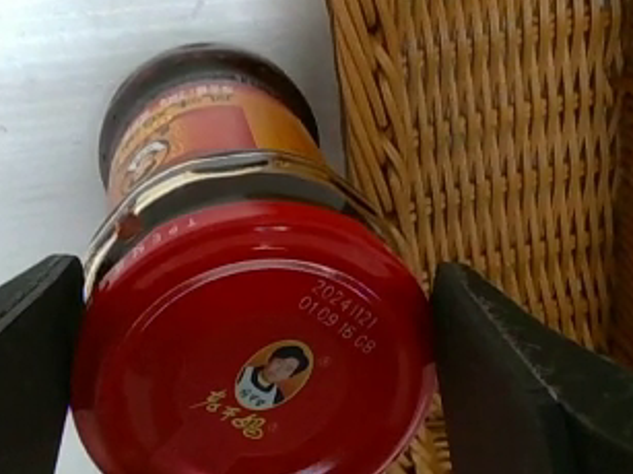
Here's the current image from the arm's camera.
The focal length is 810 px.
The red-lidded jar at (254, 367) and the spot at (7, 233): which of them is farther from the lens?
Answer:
spot at (7, 233)
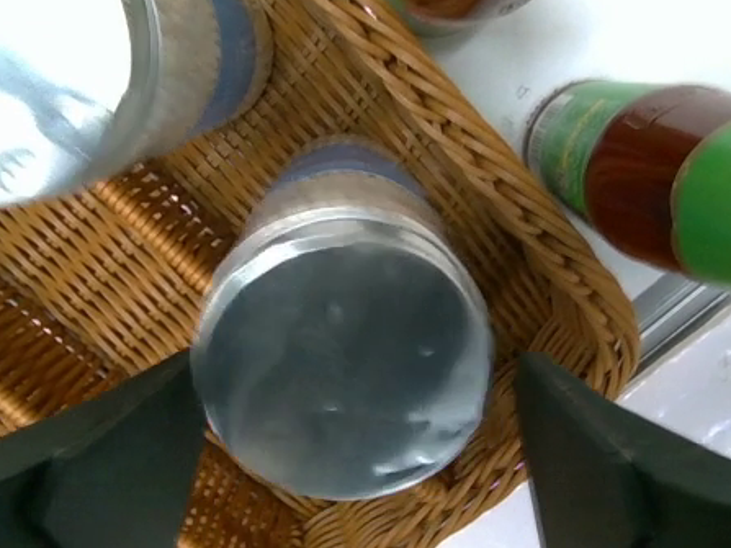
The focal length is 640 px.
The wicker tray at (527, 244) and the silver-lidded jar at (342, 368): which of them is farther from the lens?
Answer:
wicker tray
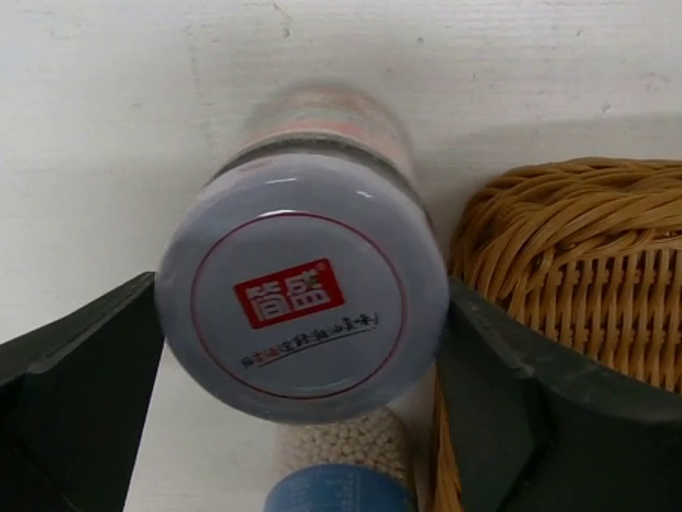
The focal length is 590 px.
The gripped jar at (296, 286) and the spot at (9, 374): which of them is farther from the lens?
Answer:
gripped jar at (296, 286)
